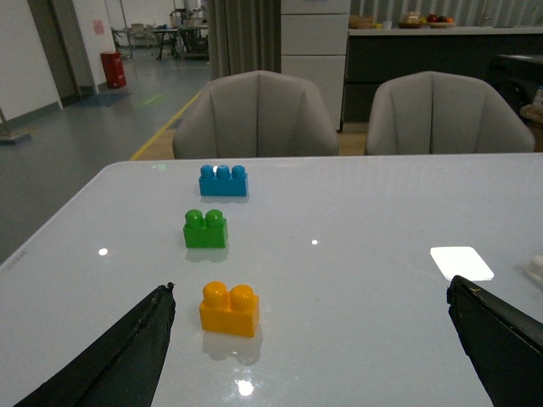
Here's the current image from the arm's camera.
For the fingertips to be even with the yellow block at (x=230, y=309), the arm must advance 19.5 cm.
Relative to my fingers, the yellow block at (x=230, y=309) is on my left.
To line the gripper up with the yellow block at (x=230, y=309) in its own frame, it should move 5.6 cm left and 22.0 cm down.
